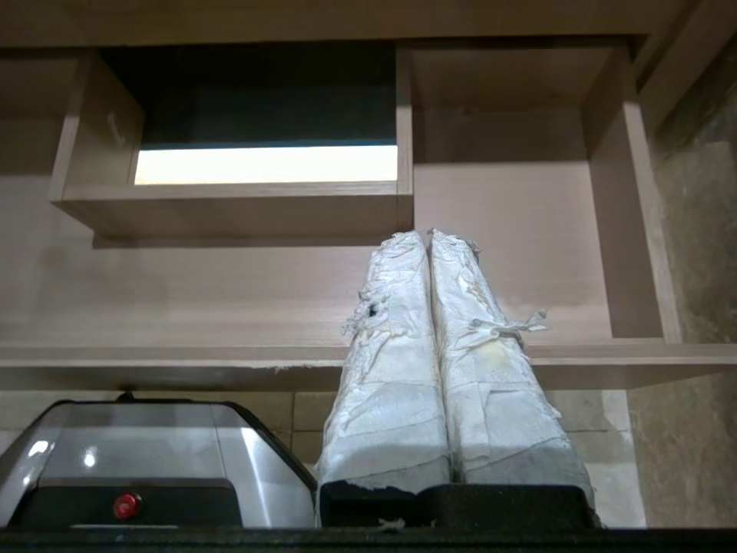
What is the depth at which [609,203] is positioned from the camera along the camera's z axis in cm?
60.7

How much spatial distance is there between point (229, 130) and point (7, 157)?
1.041ft

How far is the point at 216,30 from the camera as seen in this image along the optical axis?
0.547 meters

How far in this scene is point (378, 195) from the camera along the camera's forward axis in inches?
21.43

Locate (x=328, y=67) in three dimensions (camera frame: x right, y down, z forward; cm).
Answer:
(-6.2, -32.9, 77.7)

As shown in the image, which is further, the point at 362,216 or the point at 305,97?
the point at 305,97

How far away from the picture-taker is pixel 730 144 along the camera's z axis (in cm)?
55.4

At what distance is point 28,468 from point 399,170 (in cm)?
57.2

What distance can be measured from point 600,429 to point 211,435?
0.613m

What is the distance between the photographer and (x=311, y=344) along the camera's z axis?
61.5 cm

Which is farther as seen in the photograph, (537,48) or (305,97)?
(305,97)

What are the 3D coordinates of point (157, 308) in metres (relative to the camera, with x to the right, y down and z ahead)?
(-0.272, 0.041, 0.642)

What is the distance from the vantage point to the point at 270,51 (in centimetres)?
78.6

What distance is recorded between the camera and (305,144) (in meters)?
0.748

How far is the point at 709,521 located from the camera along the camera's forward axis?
61.1 centimetres

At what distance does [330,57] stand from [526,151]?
13.60 inches

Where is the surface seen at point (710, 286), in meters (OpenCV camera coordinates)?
(0.427, 0.013, 0.595)

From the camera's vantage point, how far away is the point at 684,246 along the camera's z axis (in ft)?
2.125

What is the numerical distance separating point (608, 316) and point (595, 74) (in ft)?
1.040

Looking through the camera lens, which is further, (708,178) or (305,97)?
(305,97)

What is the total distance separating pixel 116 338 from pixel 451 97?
21.74 inches
